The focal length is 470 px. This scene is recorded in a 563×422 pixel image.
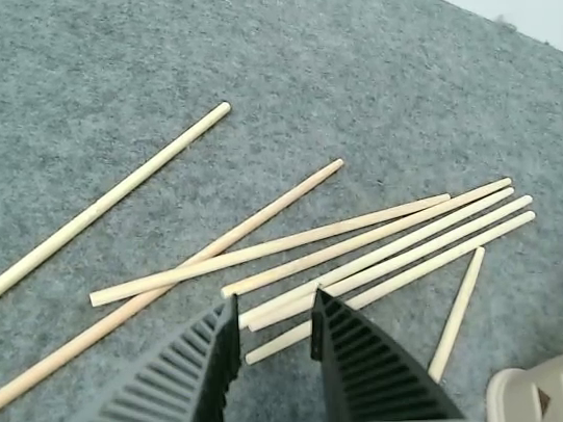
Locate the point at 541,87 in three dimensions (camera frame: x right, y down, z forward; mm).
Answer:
(141, -67, 259)

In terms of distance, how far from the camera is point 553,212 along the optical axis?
0.215 meters

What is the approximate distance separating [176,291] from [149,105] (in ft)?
0.288

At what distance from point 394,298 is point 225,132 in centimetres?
10.2

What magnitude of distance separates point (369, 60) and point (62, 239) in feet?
0.599

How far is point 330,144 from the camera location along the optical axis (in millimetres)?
222

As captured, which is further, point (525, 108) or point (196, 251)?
point (525, 108)

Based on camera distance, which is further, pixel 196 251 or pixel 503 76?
pixel 503 76

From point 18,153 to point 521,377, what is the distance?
200 mm

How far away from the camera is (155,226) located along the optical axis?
0.178 m

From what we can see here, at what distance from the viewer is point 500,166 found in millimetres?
226

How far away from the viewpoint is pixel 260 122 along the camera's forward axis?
21.8 cm

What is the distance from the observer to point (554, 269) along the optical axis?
20.0 cm

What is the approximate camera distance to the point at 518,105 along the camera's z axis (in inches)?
9.82

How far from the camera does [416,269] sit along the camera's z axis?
7.56 inches

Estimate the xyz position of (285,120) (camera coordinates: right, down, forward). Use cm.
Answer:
(0.2, -4.3, 22.3)

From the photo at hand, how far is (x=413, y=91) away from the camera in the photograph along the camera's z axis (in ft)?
0.823

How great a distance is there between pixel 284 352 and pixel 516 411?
0.080 m

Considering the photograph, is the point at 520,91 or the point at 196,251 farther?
the point at 520,91

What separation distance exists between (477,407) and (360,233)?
7.7 cm

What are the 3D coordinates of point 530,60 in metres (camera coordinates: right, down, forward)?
(0.141, -0.085, 0.271)
